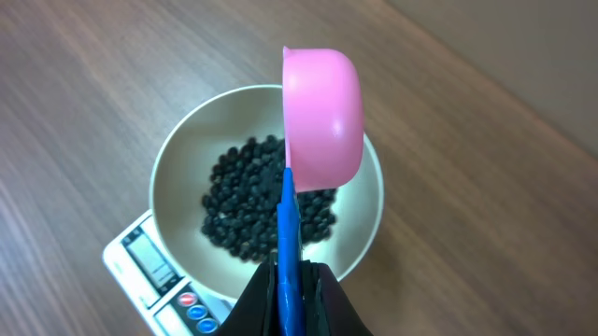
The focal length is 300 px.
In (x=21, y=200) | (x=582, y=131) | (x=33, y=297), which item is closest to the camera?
(x=33, y=297)

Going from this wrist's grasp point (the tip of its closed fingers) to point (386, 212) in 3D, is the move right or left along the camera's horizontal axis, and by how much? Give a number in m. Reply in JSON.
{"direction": "right", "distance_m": 0.096}

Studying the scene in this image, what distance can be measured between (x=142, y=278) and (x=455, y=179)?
33.5 cm

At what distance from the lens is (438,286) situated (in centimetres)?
29.5

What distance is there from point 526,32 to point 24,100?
576 mm

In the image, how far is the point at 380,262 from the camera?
0.301 metres

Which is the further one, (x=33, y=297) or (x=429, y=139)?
(x=429, y=139)

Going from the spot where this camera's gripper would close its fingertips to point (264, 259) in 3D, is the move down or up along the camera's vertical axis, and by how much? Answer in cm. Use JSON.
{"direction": "down", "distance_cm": 4.4}

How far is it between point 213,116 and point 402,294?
241mm

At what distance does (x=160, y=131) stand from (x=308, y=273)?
313 millimetres

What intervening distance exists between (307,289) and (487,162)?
1.138ft

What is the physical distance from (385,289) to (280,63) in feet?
0.951

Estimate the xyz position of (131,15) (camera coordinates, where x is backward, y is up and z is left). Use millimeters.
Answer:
(-406, 206, 223)

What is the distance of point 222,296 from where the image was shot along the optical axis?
0.629 feet

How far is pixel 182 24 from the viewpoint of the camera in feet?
1.326

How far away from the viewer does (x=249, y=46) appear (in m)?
0.395

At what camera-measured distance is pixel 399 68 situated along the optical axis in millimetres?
392

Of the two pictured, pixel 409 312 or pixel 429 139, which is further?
pixel 429 139

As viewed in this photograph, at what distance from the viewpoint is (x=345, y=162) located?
0.129 metres

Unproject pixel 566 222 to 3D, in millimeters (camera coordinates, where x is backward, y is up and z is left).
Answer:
(-324, -60, -293)

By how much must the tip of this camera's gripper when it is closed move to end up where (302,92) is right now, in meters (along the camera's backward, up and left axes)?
(-0.029, 0.065, -0.003)

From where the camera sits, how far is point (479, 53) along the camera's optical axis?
38.4cm

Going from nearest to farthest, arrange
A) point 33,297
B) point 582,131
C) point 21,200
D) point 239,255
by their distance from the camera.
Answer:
1. point 239,255
2. point 33,297
3. point 21,200
4. point 582,131

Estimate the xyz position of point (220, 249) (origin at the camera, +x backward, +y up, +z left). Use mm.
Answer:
(-254, -69, 63)

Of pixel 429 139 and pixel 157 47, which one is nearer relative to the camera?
pixel 429 139

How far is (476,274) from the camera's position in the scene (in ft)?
0.985

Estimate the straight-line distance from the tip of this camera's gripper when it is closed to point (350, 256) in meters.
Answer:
0.131
